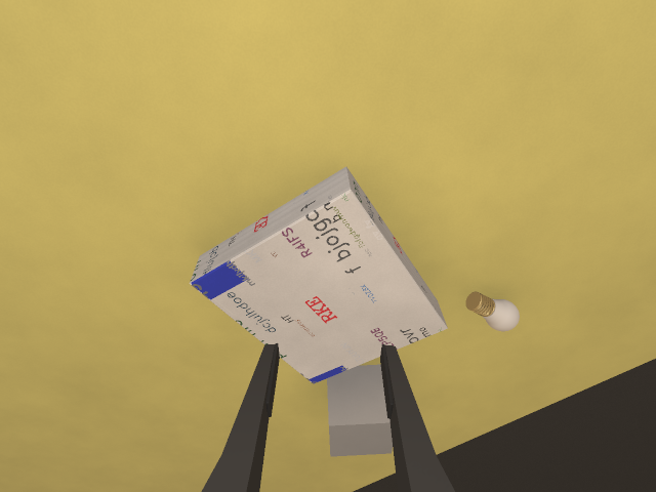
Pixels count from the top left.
**Where does the block at (358, 413) sit, left or right, with respect to the gripper? Answer in a sentence.**
With the gripper as reference, the block at (358, 413) sits to the right.

**How far to the left or right of where the gripper is pointing is the box at (321, 281)? Answer in a sentence.**
The left/right gap between the gripper fingers and the box at (321, 281) measures 0.5 cm left.

**Project the fingertip-to-block at (358, 413) vector onto the approach axis: how long is it? Answer in a sentence.**
Projected onto the approach axis, the distance from the fingertips to the block at (358, 413) comes to 4.5 cm.

